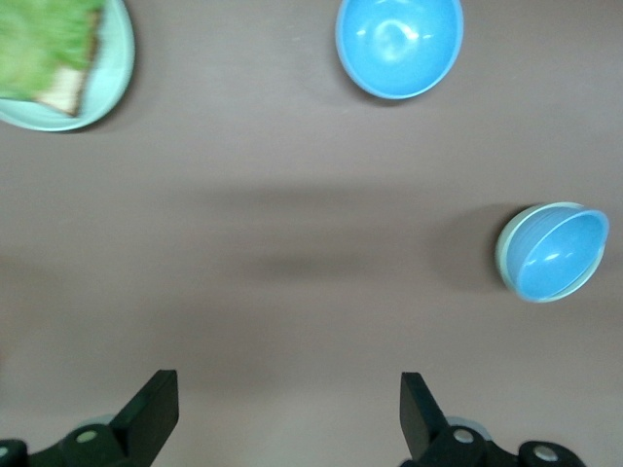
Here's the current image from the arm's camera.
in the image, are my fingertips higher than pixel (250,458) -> yes
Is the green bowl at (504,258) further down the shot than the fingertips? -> no
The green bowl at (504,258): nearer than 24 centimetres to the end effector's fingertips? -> no
